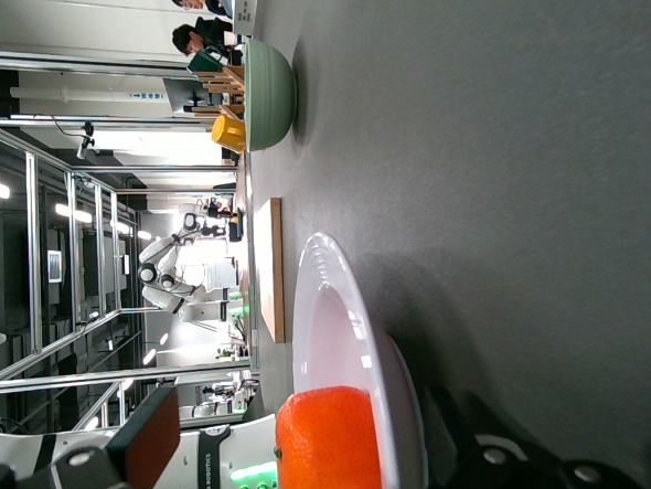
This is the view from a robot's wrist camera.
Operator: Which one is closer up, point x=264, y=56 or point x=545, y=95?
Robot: Point x=545, y=95 is in front.
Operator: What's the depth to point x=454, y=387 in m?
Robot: Roughly 0.166 metres from the viewpoint.
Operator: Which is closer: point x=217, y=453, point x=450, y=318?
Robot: Point x=450, y=318 is nearer.
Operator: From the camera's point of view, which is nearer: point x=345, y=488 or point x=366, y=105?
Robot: Point x=345, y=488 is nearer.
